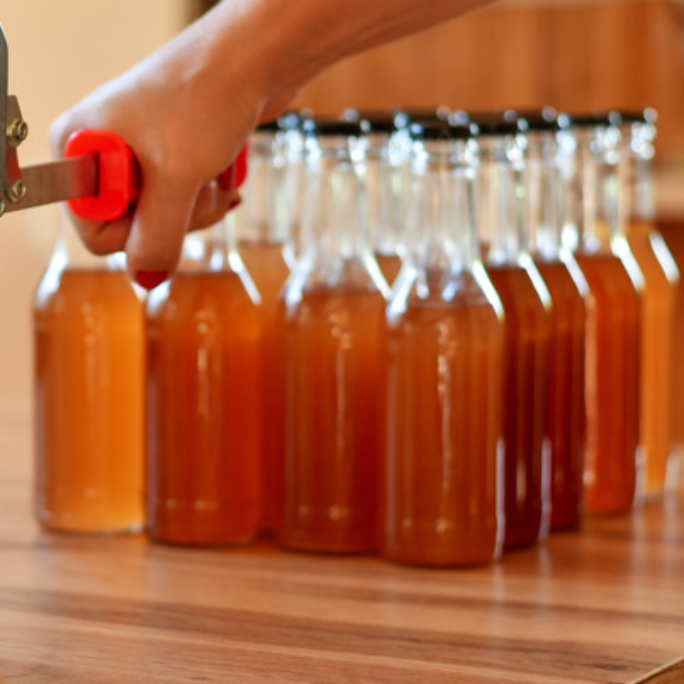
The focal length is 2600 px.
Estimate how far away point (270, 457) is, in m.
1.304
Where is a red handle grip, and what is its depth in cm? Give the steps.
Location: (124, 173)
Edge pixels: (63, 155), (246, 175)
Apparent size = √((246 − 63)² + (175 − 155)²) = 184 px
Real size ≈ 8.4 cm
Distance = focal length × real size ÷ apparent size = 2600 × 8.4 ÷ 184 = 118.7 cm
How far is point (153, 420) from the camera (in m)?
1.286
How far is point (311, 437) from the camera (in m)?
1.273
